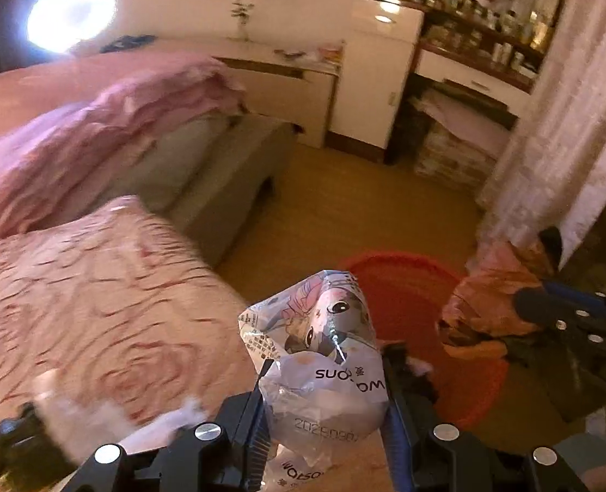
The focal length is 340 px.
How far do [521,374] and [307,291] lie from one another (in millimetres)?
1039

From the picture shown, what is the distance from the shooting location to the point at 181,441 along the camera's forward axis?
7.0 cm

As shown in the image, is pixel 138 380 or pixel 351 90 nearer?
pixel 138 380

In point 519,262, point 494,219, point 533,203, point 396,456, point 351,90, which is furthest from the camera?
point 351,90

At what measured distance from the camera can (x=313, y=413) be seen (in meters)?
0.08

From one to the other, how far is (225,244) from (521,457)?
3.301 ft

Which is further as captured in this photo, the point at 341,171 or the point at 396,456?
the point at 341,171

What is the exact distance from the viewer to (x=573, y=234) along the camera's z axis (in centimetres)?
56.8

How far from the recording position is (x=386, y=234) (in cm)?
120.2

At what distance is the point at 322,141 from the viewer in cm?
158.2

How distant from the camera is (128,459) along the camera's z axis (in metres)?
0.06

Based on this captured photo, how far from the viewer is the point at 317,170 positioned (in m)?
1.46

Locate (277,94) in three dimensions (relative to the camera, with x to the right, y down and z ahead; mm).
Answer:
(-128, -724, 1491)

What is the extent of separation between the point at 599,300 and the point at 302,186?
1.25m

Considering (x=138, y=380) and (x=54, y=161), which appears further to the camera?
(x=54, y=161)

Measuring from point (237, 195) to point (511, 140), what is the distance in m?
1.05

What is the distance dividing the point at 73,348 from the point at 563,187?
34.81 inches

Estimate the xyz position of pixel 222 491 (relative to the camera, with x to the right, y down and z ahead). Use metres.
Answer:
(-0.019, 0.055, 0.060)

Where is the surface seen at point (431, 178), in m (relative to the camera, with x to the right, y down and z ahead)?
(0.601, -0.331, 1.494)

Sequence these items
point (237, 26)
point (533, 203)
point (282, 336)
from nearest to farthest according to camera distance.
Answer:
1. point (282, 336)
2. point (533, 203)
3. point (237, 26)

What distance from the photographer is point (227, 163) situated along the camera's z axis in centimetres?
94.4

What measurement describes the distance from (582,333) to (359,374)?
0.12 metres

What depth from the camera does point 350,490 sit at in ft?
0.52
